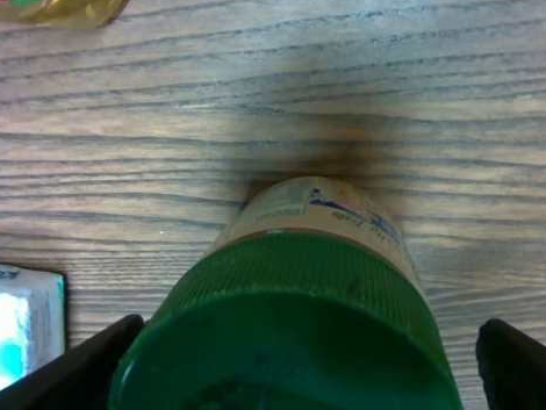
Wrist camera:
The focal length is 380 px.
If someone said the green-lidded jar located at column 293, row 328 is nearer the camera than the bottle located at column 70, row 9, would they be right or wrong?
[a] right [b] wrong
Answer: [a] right
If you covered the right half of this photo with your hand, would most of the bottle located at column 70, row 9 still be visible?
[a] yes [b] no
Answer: [a] yes
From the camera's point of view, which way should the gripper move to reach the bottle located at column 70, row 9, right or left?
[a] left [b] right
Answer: [a] left
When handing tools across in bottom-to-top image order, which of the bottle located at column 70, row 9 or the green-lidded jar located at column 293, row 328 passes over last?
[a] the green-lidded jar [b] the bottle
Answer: [b] the bottle
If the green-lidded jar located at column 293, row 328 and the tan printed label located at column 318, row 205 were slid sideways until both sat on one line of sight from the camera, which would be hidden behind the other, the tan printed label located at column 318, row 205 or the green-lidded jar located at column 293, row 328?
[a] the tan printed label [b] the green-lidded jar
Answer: [a] the tan printed label
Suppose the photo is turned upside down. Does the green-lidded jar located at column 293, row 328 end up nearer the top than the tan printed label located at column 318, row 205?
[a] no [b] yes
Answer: [b] yes
